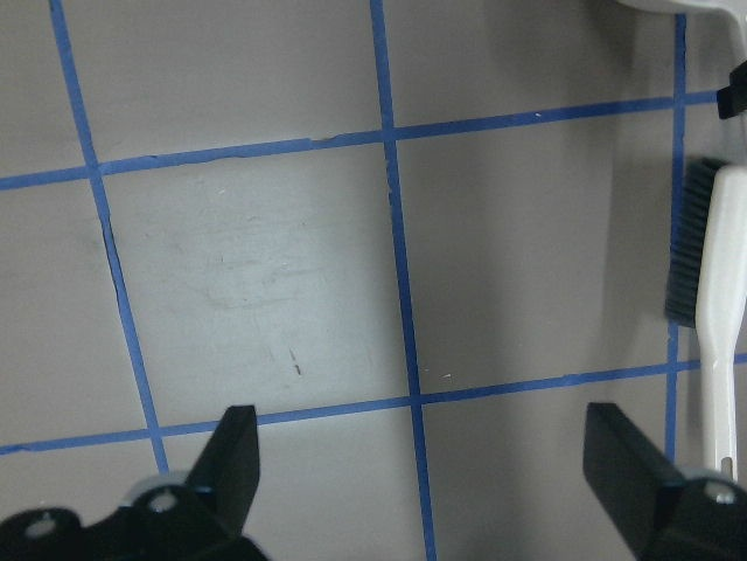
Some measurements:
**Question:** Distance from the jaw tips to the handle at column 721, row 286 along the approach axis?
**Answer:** About 27.6 cm along the axis.

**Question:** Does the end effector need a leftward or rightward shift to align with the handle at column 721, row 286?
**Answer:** From what I can see, right.

